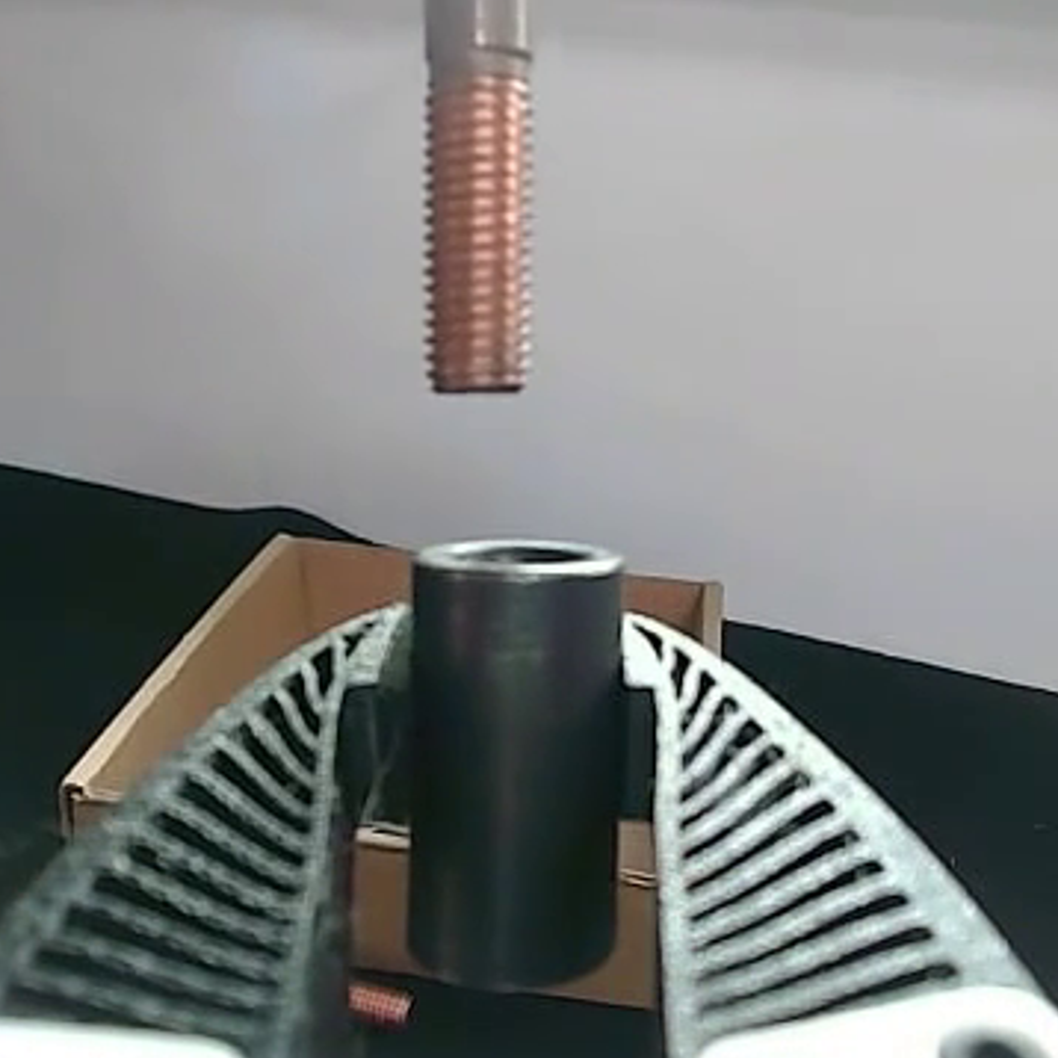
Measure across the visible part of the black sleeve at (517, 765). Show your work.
Actual size ≈ 2.1 cm
Edges: (403, 765), (625, 765)
Size in the image = 625 − 403 = 222 px
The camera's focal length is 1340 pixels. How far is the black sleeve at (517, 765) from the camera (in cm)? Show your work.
Distance from the camera = focal length × actual size ÷ size in the image = 1340 × 2.1 ÷ 222 = 12.7 cm
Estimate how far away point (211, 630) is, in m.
0.41
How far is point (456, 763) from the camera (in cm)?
12.4
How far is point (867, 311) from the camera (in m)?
0.47
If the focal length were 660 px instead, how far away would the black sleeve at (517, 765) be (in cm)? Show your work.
Distance from the camera = focal length × actual size ÷ size in the image = 660 × 2.1 ÷ 222 = 6.2 cm
